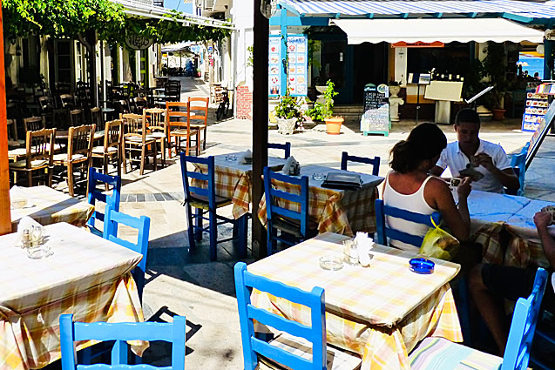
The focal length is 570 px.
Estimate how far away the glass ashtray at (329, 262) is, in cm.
294.3
